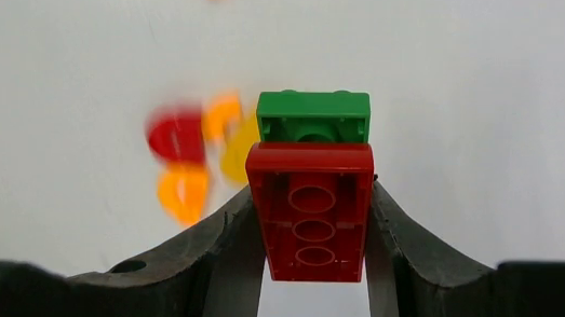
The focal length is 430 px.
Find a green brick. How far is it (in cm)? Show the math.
Position in the image: (313, 115)
Opposite edges: (257, 115), (369, 117)
Apparent size = √((369 − 257)² + (117 − 115)²) = 112 px
Actual size ≈ 3.1 cm
Depth = focal length × actual size ÷ apparent size = 430 × 3.1 ÷ 112 = 11.9 cm
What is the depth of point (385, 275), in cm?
8.4
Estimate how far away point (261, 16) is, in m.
0.302
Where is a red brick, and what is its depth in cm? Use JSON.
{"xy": [313, 225], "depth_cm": 13.4}
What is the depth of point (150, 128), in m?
0.316
